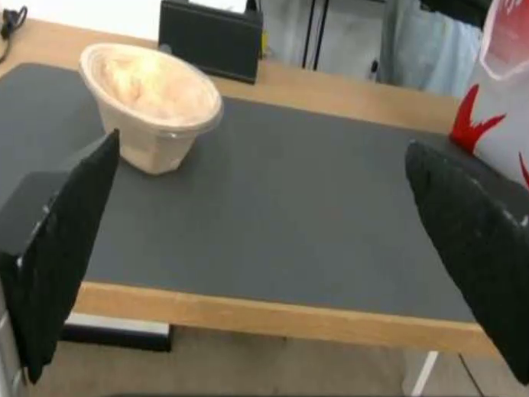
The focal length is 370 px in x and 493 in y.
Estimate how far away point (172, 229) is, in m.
0.352
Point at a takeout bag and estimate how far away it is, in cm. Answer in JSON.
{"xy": [527, 119], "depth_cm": 50.8}
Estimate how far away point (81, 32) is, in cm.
80.5
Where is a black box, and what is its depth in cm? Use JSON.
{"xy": [219, 40], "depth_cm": 72.4}
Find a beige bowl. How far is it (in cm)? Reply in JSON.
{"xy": [153, 96], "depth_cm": 49.7}
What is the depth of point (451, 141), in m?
0.679
